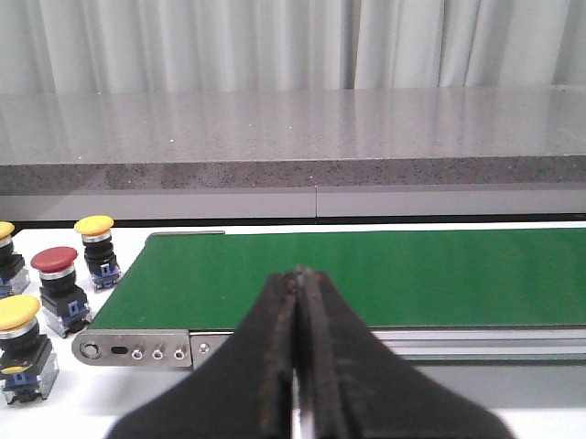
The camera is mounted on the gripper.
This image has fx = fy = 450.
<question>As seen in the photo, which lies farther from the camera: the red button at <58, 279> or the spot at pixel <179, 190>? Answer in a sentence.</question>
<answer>I'd go with the spot at pixel <179, 190>.</answer>
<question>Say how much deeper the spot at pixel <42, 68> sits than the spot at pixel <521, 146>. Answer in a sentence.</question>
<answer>That's about 534 mm.</answer>
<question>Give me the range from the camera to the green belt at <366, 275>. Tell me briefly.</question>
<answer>Around 371 mm.</answer>
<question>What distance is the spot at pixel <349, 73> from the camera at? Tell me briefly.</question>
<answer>Close to 1167 mm.</answer>
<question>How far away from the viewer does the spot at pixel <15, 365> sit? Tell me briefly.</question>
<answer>Roughly 326 mm.</answer>
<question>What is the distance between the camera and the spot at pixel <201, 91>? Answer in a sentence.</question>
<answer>Its depth is about 1173 mm.</answer>
